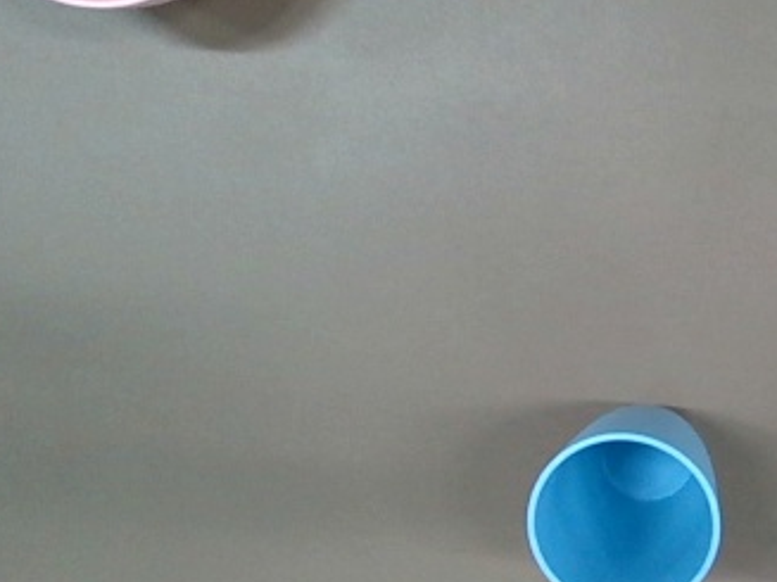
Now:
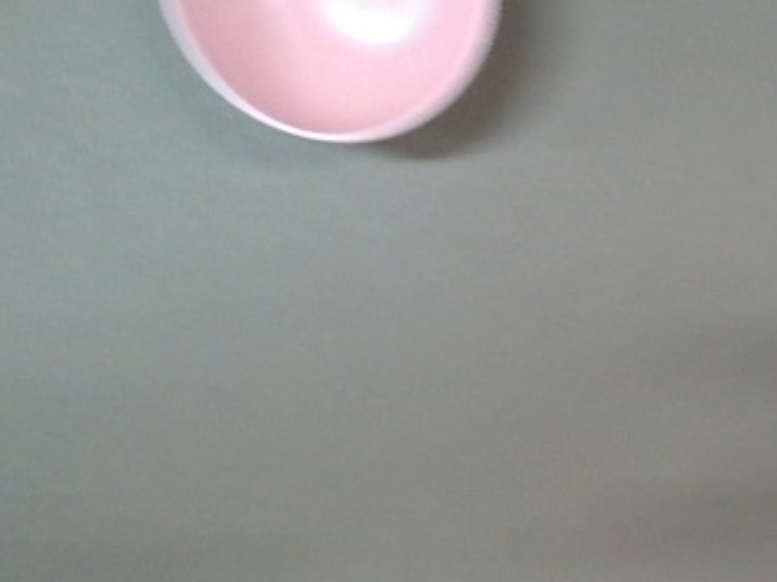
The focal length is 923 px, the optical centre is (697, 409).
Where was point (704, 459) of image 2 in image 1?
[458, 395]
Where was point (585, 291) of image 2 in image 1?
[352, 204]
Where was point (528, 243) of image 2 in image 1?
[298, 147]
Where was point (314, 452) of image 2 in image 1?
[75, 329]
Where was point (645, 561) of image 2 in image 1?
[391, 491]
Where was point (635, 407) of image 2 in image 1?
[393, 331]
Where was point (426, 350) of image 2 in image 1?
[190, 242]
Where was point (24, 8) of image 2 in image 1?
out of view
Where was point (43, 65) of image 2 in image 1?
out of view
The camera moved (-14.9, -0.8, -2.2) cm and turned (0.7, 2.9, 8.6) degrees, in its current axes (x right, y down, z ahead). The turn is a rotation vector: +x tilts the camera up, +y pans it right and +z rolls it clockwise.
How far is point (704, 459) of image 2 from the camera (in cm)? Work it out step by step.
Same point in image 1: (458, 395)
Lens distortion: small
With the camera's turn undone = (458, 395) rotated by (-0.7, -2.9, -8.6) degrees = (409, 446)
Disparity in x = 409 - 704 = -295 px
Pixels from centre = 409 - 697 = -288 px
Depth = (focal length * move right - pixels from centre * move ahead) / disparity = (923 * (-14.9) - (-288) * (-2.2)) / (-295) = (-13752.7 - 633.6) / (-295) = -14386.3 / (-295) = 48.8 cm
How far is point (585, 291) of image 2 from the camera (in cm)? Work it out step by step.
Same point in image 1: (352, 204)
Lens distortion: small
With the camera's turn undone = (352, 204) rotated by (-0.7, -2.9, -8.6) degrees = (272, 270)
Disparity in x = 272 - 585 = -313 px
Pixels from centre = 272 - 697 = -425 px
Depth = (focal length * move right - pixels from centre * move ahead) / disparity = (923 * (-14.9) - (-425) * (-2.2)) / (-313) = (-13752.7 - 935) / (-313) = -14687.7 / (-313) = 46.9 cm
